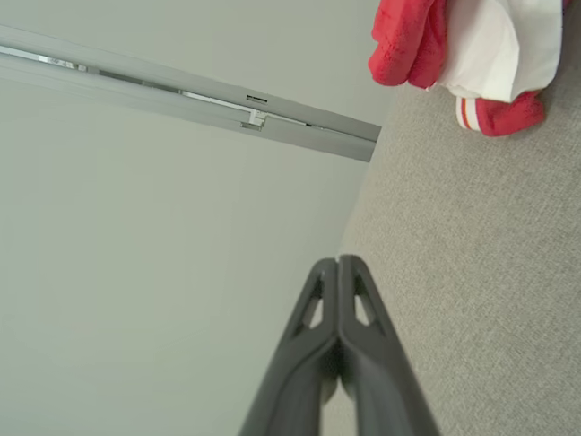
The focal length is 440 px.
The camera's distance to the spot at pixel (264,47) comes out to 69 cm.
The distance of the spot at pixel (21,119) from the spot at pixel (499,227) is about 74 cm.
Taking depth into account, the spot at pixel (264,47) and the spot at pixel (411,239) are 52 cm apart.
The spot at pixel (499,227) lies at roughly 20 cm from the camera.
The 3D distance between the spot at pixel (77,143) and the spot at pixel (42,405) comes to 63 cm.
